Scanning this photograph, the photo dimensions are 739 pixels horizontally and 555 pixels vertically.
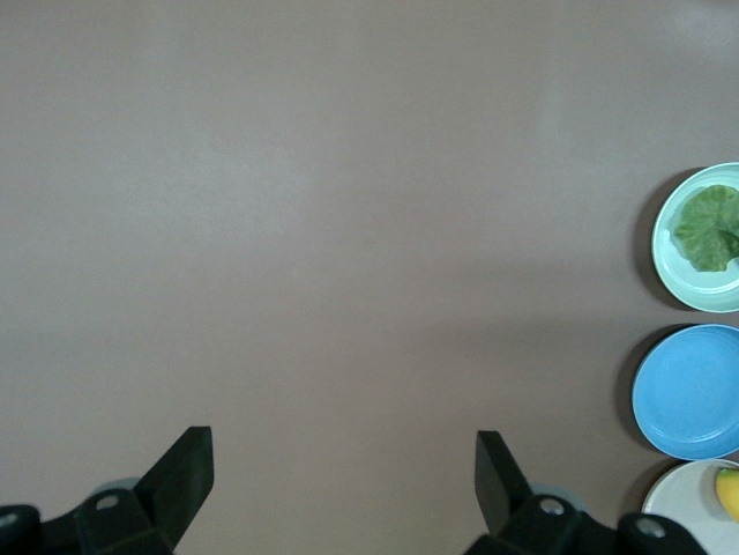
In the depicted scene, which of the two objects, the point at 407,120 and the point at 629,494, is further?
the point at 629,494

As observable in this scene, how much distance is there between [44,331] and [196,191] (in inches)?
11.54

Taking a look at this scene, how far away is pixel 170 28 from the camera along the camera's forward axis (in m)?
0.572

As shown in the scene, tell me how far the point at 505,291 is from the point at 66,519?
1.883 feet

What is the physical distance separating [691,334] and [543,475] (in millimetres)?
287

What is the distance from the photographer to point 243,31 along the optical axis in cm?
57.3

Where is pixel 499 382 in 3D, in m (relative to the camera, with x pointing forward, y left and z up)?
(0.634, -0.179, -0.141)

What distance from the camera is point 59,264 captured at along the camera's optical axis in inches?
23.89

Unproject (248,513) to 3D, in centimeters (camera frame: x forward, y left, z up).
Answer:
(65.5, 18.3, -34.1)

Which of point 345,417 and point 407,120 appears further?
point 345,417

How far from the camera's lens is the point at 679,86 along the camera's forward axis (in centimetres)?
58.8

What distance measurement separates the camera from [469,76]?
22.98 inches

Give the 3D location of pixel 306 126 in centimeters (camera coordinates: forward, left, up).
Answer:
(58.9, 8.8, 20.5)

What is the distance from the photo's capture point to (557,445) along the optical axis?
0.647 metres

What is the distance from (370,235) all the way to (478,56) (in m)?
0.273

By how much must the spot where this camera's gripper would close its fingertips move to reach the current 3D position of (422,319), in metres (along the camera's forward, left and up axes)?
(0.458, -0.078, 0.011)

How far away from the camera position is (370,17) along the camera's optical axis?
1.881 feet

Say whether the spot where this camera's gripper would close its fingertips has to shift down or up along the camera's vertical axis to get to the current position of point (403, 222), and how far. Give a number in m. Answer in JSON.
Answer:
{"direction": "up", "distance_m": 0.143}

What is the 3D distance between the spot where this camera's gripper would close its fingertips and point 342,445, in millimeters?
510

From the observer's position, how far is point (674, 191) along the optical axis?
585mm

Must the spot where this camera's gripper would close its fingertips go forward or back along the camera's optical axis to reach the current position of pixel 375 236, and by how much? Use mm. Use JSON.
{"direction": "forward", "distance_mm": 443}

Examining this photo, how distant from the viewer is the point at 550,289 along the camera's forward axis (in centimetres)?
61.9

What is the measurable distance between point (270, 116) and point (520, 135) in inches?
13.04

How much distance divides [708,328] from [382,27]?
0.599 meters

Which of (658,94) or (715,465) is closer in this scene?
(658,94)
